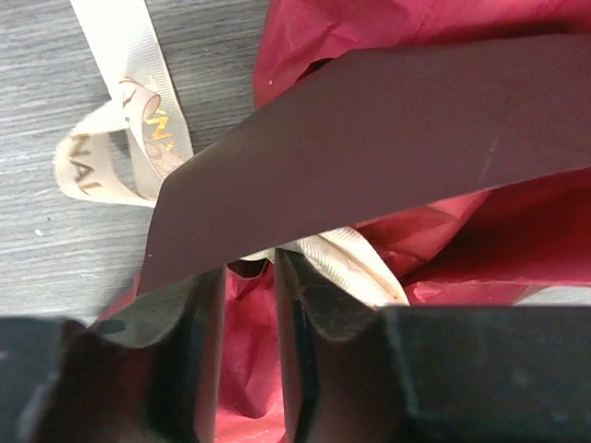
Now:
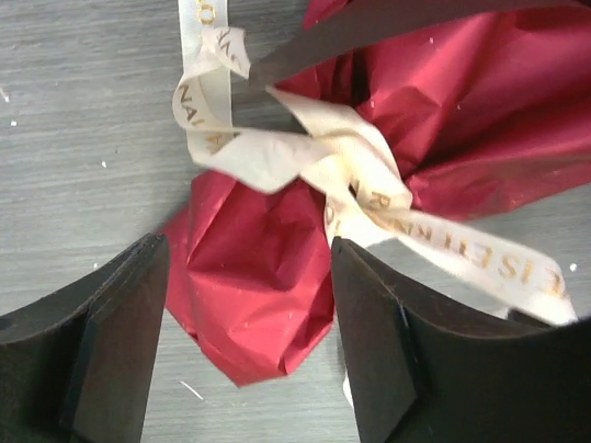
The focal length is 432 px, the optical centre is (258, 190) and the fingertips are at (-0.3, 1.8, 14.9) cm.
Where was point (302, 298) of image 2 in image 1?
[276, 419]
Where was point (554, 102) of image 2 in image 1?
out of view
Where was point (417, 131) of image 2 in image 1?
[424, 234]
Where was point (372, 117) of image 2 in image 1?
[355, 224]
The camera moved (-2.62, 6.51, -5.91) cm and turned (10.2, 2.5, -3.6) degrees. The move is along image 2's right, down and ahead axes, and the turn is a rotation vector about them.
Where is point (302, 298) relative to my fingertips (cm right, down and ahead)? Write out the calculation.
Match in image 1: (276, 419)
Lens distortion: small
With the camera's turn undone = (276, 419) rotated by (-10.2, -2.5, 3.6) degrees = (239, 529)
Disparity in y = 529 - 298 = 231 px
Pixels from centre = 529 - 190 = 339 px
Depth = (focal length × move down - pixels from centre × move ahead) / disparity = (432 × 6.51 - 339 × (-5.91)) / 231 = (2812.32 - (-2003.49)) / 231 = 4815.81 / 231 = 20.8 cm
Right of the camera = (x - centre x) × depth / focal length = (302 - 258) × 20.8 / 432 = 2.1 cm
Down from the camera = (y - centre y) × depth / focal length = (298 - 190) × 20.8 / 432 = 5.2 cm
From the fingertips = (right, down, depth) - fingertips = (2.1, 5.2, 20.8) - (-0.3, 1.8, 14.9) = (2.4, 3.4, 5.9) cm
Is that point where the fingertips would close? no
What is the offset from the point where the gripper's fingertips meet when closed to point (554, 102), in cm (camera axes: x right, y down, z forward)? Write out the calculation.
Match in image 1: out of view, so can't triangulate
Depth by eye ≈ 17.7 cm
Right of the camera ≈ 12.3 cm
Down from the camera ≈ -3.7 cm
From the fingertips = (right, down, depth) - fingertips = (12.3, -3.7, 17.7) - (-0.3, 1.8, 14.9) = (12.6, -5.5, 2.8) cm
Is that point where the fingertips would close? no
